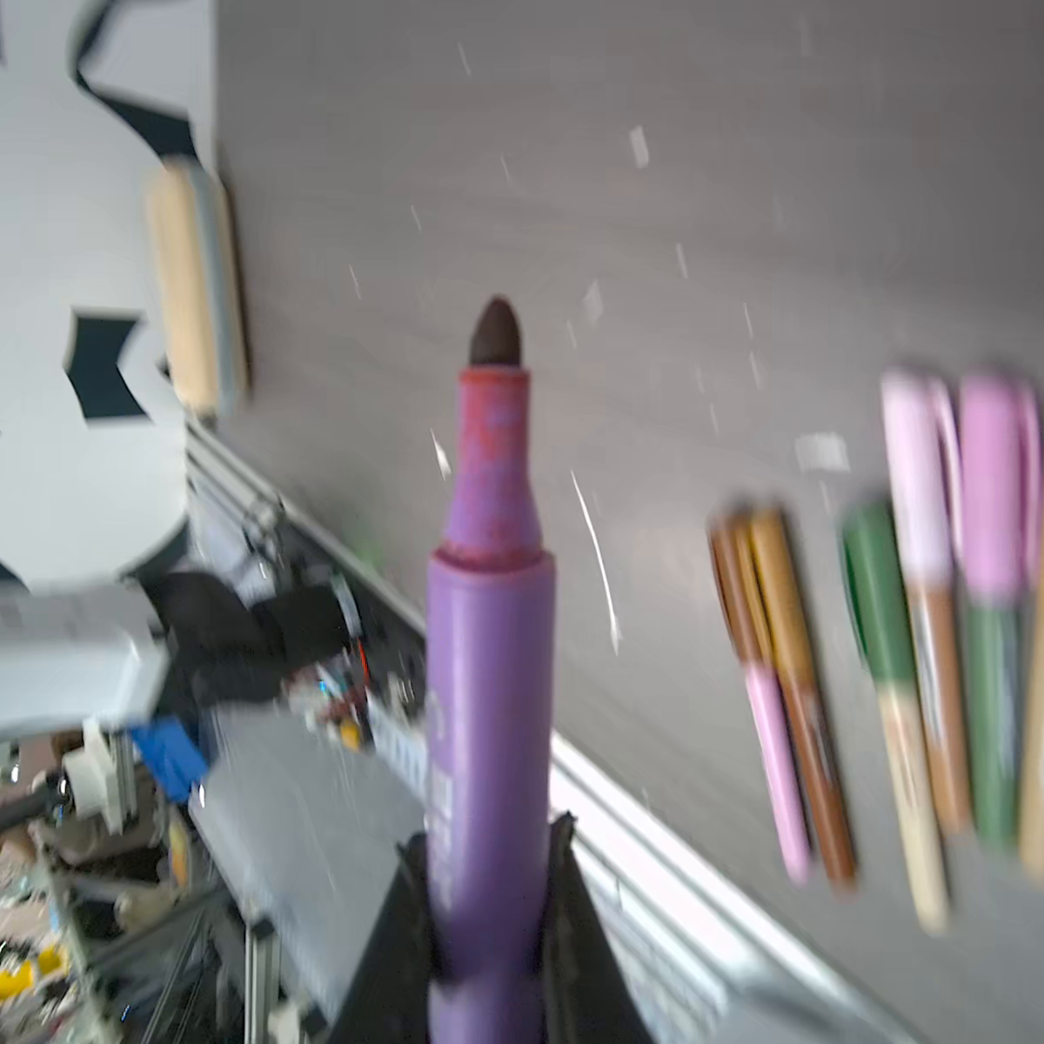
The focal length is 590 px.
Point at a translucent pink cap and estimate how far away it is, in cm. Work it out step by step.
Position in the image: (1000, 404)
Edges: (999, 599), (1000, 376)
Size in pixels = √((1000 - 999)² + (599 - 376)²) = 223 px
Real size ≈ 6.1 cm
Distance from the camera = focal length × real size / size in pixels = 590 × 6.1 / 223 = 16.1 cm
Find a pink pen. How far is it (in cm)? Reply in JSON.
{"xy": [919, 418], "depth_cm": 17.8}
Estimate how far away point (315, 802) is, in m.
0.55
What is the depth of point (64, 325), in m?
0.52
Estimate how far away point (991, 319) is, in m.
0.17
